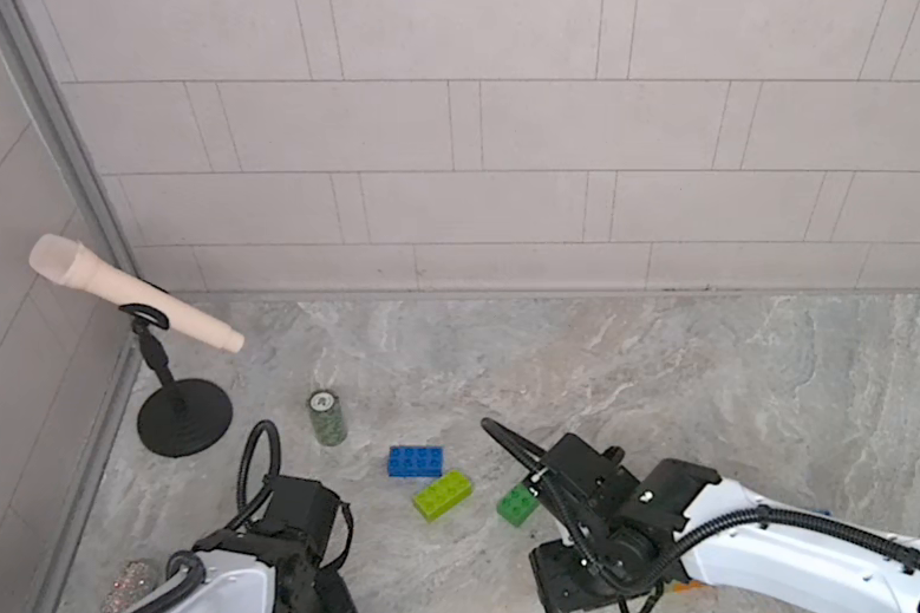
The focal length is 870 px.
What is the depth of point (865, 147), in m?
1.067
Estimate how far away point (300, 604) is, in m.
0.694
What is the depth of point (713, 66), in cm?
99.0
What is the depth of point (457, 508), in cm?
99.4
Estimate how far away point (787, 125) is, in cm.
104.4
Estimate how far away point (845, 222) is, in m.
1.156
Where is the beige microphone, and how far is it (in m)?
(66, 260), 0.843 m
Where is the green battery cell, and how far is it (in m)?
(325, 408), 1.011 m
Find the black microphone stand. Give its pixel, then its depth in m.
(184, 418), 1.057 m
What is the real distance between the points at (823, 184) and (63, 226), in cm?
95.1
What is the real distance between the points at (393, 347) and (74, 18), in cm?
51.5
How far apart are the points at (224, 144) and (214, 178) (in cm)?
5.5
